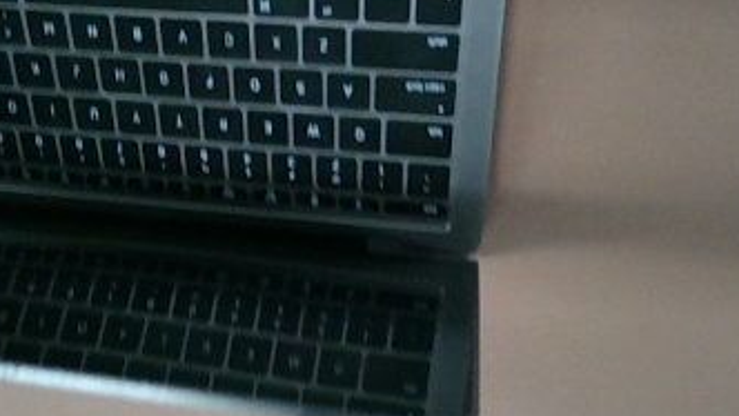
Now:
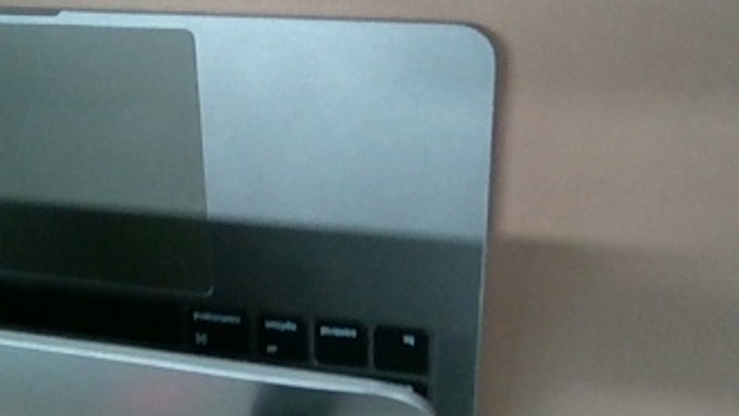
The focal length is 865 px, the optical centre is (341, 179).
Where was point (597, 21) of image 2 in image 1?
out of view
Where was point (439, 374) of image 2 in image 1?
[470, 25]
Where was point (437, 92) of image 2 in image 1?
out of view
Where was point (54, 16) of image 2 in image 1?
out of view
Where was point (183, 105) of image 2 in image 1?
out of view
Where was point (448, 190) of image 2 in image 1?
out of view
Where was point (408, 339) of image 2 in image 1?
out of view
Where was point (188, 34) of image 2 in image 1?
out of view
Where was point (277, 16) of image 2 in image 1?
out of view
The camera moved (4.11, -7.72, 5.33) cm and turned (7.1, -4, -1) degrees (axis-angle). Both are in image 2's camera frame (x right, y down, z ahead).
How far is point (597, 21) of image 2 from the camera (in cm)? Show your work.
Match in image 1: out of view, so can't triangulate
Depth ≈ 22.6 cm
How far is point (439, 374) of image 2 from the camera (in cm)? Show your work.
Match in image 1: (470, 25)
Lens distortion: small
Corrected for the turn = (470, 25) rotated by (-7.1, 4, 1) degrees = (532, 135)
Shift in y = 135 − 374 = -239 px
Pixels from centre = 135 − 179 = -44 px
Depth = (focal length × move down − pixels from centre × move ahead) ÷ shift = (865 × (-7.72) − (-44) × 5.33) ÷ (-239) = (-6677.8 − (-234.52)) ÷ (-239) = -6443.28 ÷ (-239) = 27.0 cm
